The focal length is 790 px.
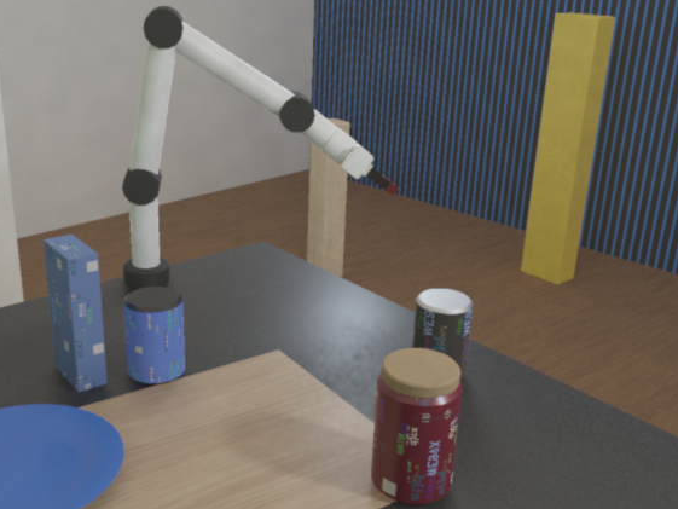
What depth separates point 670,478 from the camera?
34.85 inches

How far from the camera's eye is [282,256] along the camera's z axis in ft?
4.78

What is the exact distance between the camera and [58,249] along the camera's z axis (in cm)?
95.3

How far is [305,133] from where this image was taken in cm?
129.5

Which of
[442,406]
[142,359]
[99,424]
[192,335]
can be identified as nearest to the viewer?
[442,406]

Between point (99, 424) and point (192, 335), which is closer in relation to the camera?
point (99, 424)

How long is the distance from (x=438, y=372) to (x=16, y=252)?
82.88 inches

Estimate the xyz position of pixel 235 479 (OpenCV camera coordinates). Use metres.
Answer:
(-0.111, 0.241, 0.845)

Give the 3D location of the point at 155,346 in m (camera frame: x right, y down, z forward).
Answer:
(-0.232, 0.116, 0.992)

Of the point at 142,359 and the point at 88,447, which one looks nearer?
the point at 88,447

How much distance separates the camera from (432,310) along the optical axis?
3.332ft

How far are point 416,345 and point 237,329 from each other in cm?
28.3

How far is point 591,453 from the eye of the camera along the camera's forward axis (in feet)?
3.02

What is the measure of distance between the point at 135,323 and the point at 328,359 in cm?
27.3

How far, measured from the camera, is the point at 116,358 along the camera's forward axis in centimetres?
107.7

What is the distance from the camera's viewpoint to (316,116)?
1.29m

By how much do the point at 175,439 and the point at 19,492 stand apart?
0.579 feet
